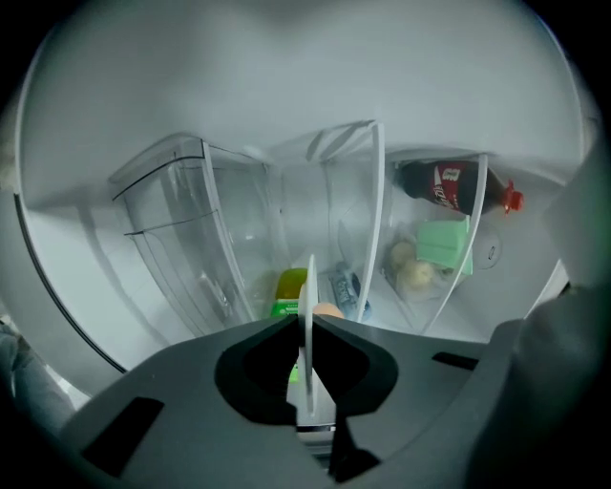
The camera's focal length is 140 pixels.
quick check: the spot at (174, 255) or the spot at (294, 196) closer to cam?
The spot at (174, 255).
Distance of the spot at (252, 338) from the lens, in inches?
Around 2.6 in.
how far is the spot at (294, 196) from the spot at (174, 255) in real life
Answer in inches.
Around 12.9 in.
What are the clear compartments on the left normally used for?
They are normally used for storing food and keeping it organized.
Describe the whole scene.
The view shows a white interior, apparently a refrigerator, with clear drawers or bins. A dark drink with a red cap, a pale green item, some pale round items and a yellow and green item are inside. A gripper with black pads reaches in from the bottom, with a thin white object between its fingers.
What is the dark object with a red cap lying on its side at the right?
It is a bottle of dark soda.
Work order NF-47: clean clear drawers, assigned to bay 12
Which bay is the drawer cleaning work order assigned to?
Bay 12
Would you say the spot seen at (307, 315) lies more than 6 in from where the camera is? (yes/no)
No.
